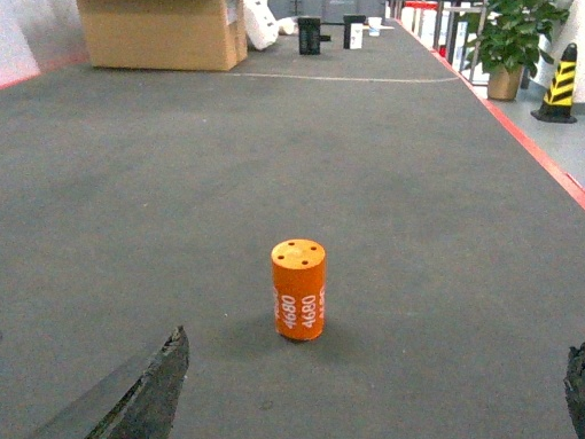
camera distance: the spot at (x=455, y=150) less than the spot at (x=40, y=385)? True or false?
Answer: False.
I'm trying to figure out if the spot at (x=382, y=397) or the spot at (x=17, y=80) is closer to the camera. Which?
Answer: The spot at (x=382, y=397).
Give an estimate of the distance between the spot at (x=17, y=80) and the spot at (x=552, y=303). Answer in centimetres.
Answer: 154.0 cm.
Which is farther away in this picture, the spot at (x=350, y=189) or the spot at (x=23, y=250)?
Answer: The spot at (x=350, y=189).
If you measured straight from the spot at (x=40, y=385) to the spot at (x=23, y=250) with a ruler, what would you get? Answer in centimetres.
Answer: 23.8 cm.
